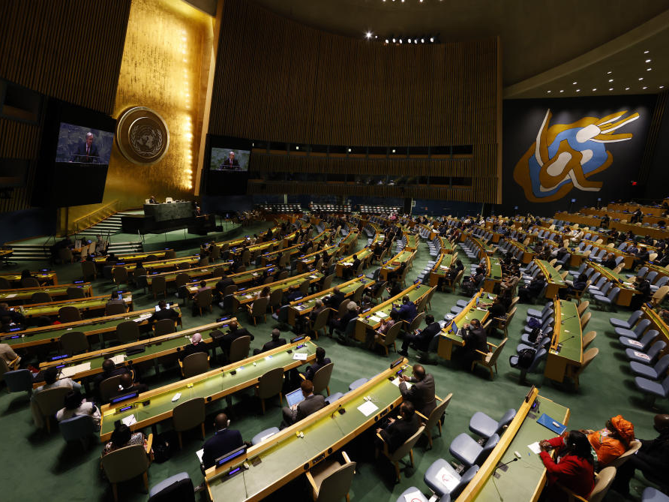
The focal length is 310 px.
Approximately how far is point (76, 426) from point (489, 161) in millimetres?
27114

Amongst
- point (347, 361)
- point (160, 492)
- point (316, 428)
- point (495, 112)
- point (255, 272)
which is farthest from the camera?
point (495, 112)

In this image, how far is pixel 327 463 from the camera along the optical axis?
3.66m

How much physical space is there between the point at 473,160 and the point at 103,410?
87.7ft

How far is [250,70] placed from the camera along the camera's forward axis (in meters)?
22.9

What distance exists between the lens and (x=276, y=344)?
590 cm

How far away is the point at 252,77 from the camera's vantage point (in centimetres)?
2309

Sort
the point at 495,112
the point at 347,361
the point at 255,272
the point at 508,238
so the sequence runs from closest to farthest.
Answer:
the point at 347,361
the point at 255,272
the point at 508,238
the point at 495,112

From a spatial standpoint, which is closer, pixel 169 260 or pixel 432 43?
pixel 169 260

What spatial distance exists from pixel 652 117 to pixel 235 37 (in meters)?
30.8

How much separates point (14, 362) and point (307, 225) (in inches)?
731

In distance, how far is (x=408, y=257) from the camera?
1230 centimetres

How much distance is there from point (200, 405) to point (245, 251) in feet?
29.9

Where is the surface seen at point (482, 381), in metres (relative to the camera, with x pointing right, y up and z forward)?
(2.88, -2.52, 5.96)

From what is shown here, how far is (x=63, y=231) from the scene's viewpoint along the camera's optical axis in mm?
15459

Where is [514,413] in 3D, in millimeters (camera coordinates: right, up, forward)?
(2357, -2119, 4020)

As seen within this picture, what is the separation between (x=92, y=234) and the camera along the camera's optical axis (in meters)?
16.1

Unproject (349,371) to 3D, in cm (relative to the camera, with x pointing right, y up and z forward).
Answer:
(31, -243, 629)

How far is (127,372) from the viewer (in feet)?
15.6

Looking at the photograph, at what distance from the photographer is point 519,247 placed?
14.8m

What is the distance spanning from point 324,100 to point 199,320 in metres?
22.9

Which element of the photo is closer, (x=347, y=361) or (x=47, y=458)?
(x=47, y=458)

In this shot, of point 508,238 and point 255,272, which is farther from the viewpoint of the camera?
point 508,238
